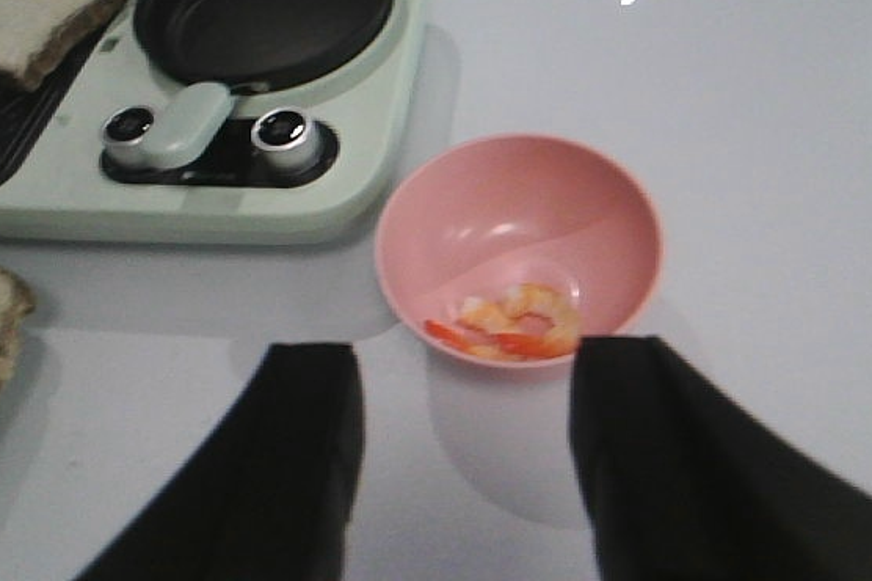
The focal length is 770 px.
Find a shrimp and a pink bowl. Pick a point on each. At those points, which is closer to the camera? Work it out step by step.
Shrimp: pixel (515, 324), depth ≈ 36.5 cm
Pink bowl: pixel (521, 228), depth ≈ 40.7 cm
Comparison: 36.5 < 40.7
Closer to the camera: shrimp
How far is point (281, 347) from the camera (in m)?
0.119
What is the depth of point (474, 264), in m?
0.403
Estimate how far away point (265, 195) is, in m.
0.391
